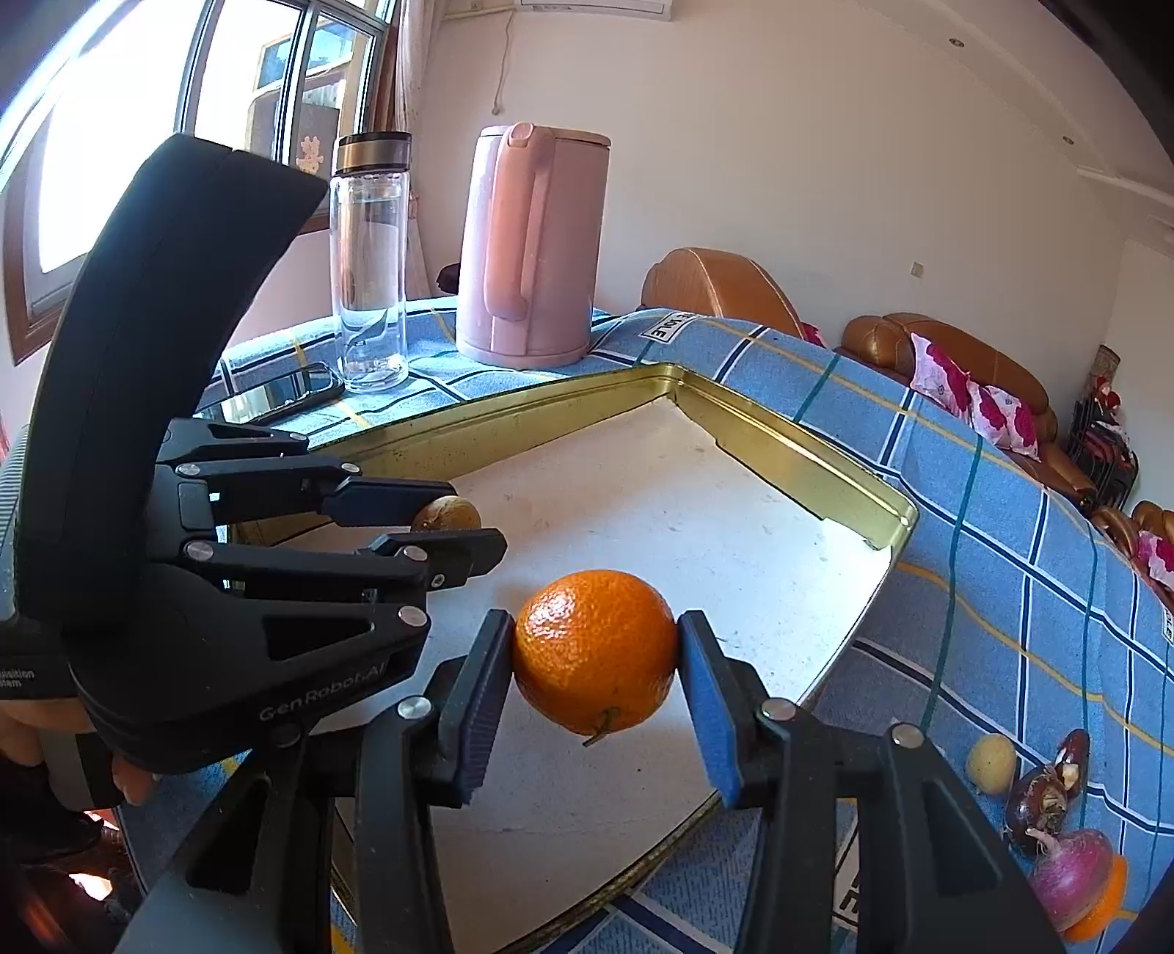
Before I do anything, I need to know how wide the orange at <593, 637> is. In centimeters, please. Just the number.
4.1
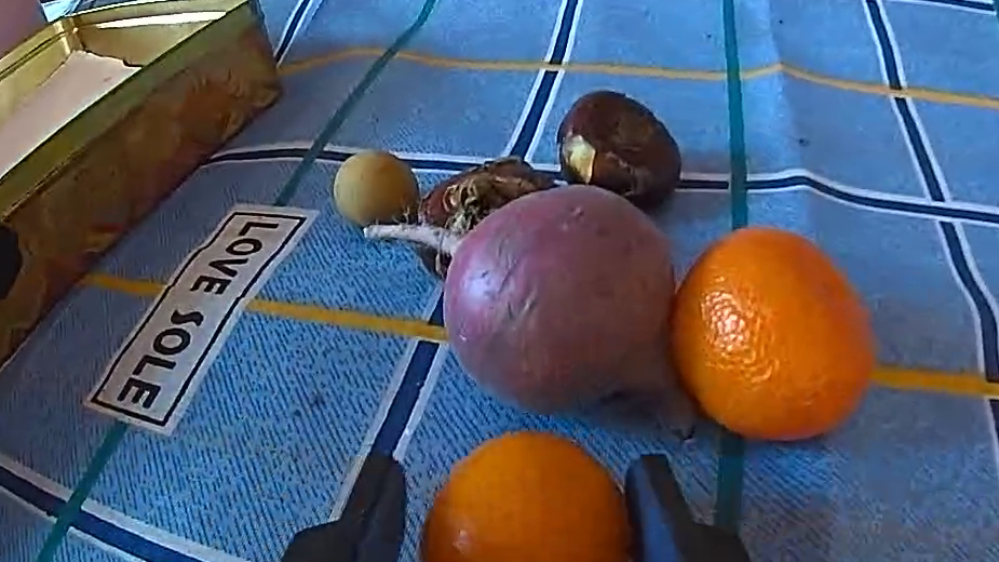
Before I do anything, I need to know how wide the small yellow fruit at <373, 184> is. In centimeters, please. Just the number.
2.7
